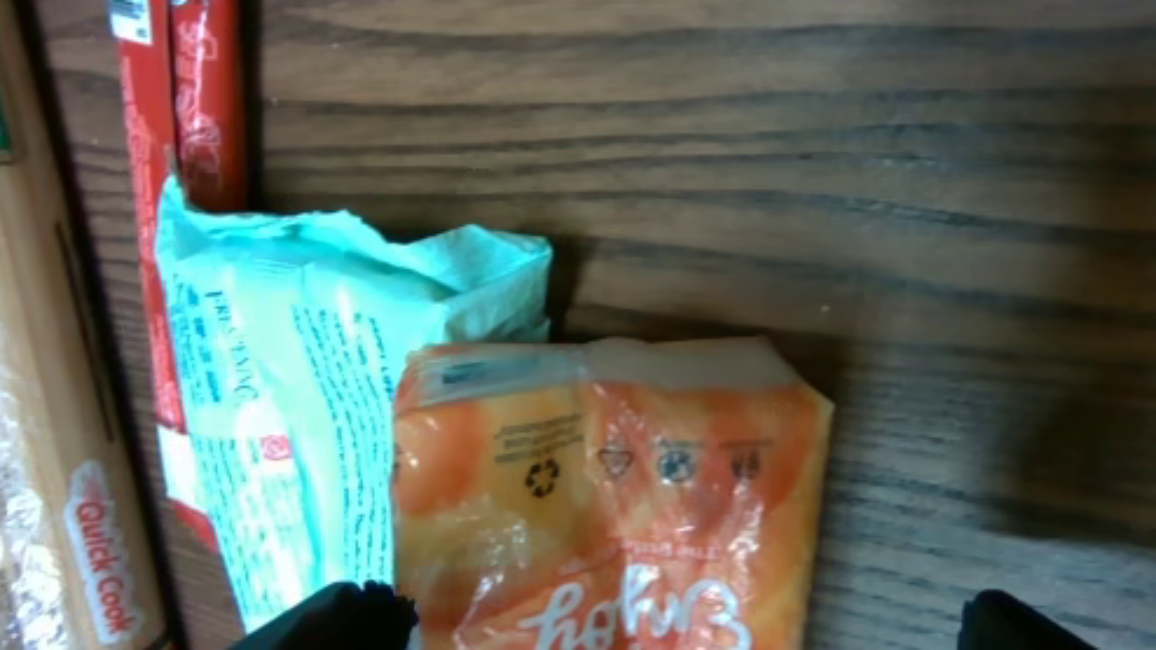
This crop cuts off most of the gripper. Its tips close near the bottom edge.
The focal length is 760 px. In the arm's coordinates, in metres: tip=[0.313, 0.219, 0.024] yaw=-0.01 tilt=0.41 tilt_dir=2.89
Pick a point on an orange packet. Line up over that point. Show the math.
Orange packet: pixel (614, 562)
Going straight down, the gripper lands at: (680, 614)
Offset right in the image ≈ -0.009 m
Offset up in the image ≈ 0.006 m
Image right, in the arm's axes = (cos(yaw), sin(yaw)) = (cos(-0.01), sin(-0.01)) = (1.000, -0.010)
Image up, in the arm's axes = (-sin(yaw), cos(yaw)) = (0.010, 1.000)
Move = offset right × image right + offset up × image up = -0.009 × (1.000, -0.010) + 0.006 × (0.010, 1.000) = (-0.009, 0.006) m
New position = tip + move = (0.313, 0.219) + (-0.009, 0.006) = (0.304, 0.225) m
Distance to move = √((-0.009)² + 0.006²) = 0.011 m
Lined up to begin with (within 0.02 m)? 0.011 < 0.02, so yes
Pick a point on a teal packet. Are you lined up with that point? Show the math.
Teal packet: pixel (281, 375)
Going straight down, the gripper lands at: (680, 614)
Offset right in the image ≈ -0.073 m
Offset up in the image ≈ 0.019 m
Image right, in the arm's axes = (cos(yaw), sin(yaw)) = (cos(-0.01), sin(-0.01)) = (1.000, -0.010)
Image up, in the arm's axes = (-sin(yaw), cos(yaw)) = (0.010, 1.000)
Move = offset right × image right + offset up × image up = -0.073 × (1.000, -0.010) + 0.019 × (0.010, 1.000) = (-0.073, 0.020) m
New position = tip + move = (0.313, 0.219) + (-0.073, 0.020) = (0.240, 0.239) m
Distance to move = √((-0.073)² + 0.020²) = 0.076 m
Lined up (within 0.02 m)? 0.076 ≥ 0.02, so no
